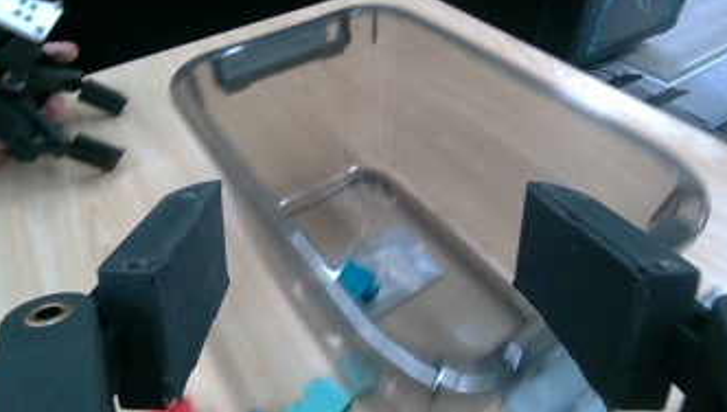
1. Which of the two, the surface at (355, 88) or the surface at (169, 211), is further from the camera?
The surface at (355, 88)
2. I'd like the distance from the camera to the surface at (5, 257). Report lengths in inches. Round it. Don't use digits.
Thirteen inches
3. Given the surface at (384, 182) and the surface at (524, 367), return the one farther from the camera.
The surface at (384, 182)
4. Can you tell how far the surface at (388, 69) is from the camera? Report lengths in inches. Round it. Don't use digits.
Thirteen inches
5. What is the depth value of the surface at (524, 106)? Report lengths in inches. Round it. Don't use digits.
Ten inches
